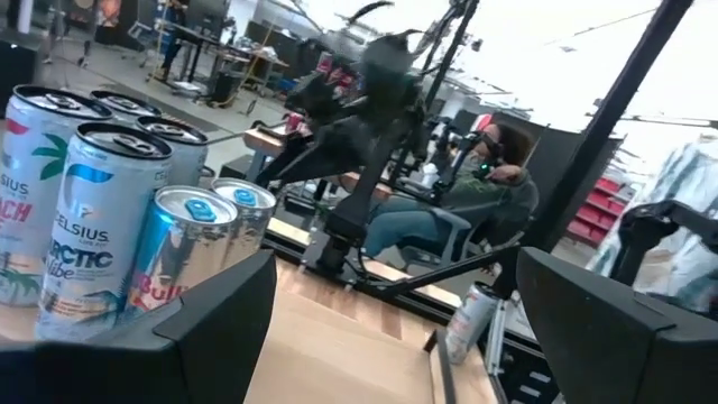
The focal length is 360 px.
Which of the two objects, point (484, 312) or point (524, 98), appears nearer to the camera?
point (484, 312)

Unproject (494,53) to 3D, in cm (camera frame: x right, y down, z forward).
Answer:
(173.5, -198.1, 471.7)

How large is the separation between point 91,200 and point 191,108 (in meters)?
5.397

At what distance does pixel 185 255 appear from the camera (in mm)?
230

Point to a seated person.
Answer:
(471,202)

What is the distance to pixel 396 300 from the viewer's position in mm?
809

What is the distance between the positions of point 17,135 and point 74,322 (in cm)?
12.8

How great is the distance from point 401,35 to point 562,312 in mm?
466

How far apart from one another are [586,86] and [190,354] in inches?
222.12

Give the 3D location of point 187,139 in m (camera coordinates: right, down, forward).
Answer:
(-0.136, -0.051, 0.285)

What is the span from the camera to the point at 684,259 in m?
1.926

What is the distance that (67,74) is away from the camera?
4038mm

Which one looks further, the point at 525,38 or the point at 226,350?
the point at 525,38

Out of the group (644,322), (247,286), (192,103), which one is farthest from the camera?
(192,103)

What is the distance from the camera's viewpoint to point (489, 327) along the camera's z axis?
0.773 metres

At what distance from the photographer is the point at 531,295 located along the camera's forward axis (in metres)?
0.097

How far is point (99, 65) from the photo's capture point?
4918mm

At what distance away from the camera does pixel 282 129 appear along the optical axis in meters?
2.109
